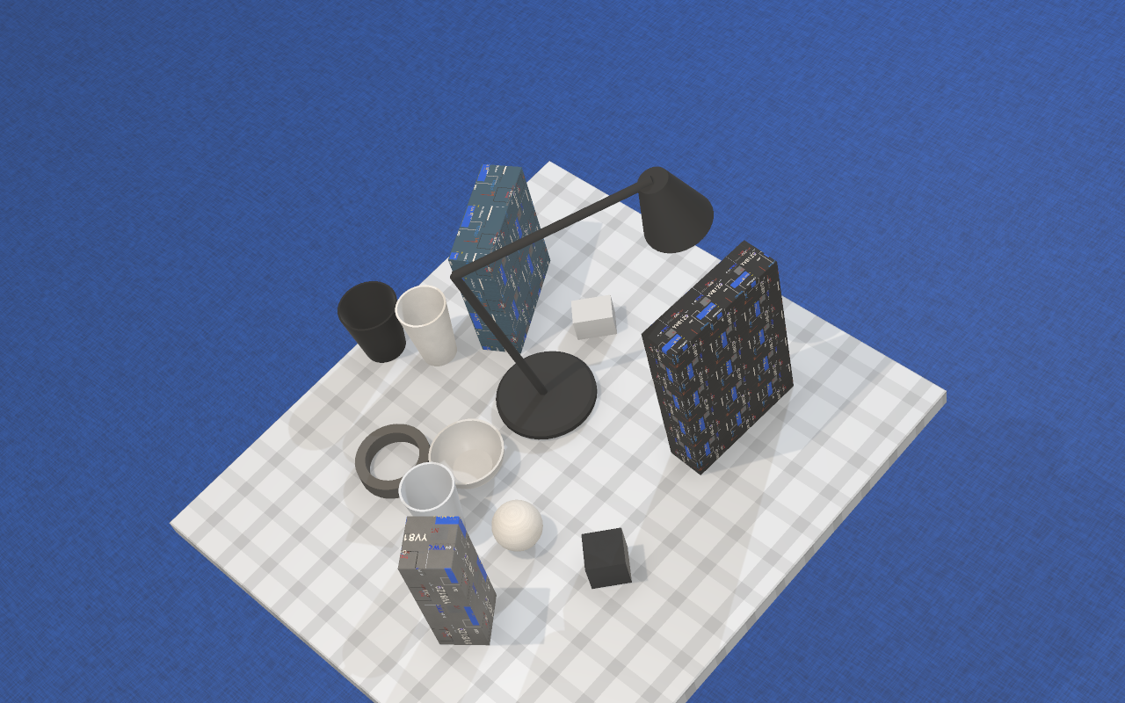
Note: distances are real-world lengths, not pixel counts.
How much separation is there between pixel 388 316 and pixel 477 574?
499 mm

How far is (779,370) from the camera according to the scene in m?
2.235

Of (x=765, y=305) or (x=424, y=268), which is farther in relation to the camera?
(x=424, y=268)

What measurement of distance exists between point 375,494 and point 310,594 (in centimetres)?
16.3

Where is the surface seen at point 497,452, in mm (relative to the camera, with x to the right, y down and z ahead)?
(-88, 136, 2301)

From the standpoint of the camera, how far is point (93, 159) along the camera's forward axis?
3.715m

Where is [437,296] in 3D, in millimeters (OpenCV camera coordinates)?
(-174, -76, 2371)

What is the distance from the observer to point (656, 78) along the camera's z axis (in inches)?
139.48

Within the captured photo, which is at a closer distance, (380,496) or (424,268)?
(380,496)

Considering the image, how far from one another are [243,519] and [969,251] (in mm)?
1497

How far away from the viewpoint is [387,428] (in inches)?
92.35

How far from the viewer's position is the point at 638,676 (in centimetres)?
209.2

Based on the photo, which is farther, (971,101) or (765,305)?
(971,101)

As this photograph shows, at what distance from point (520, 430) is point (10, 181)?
6.164 ft

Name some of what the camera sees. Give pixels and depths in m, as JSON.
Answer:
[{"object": "box", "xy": [447, 580], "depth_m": 2.013}, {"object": "cup", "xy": [431, 491], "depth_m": 2.237}]

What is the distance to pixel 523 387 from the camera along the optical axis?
7.713ft

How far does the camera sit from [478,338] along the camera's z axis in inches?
94.54

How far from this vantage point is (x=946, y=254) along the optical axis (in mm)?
3151
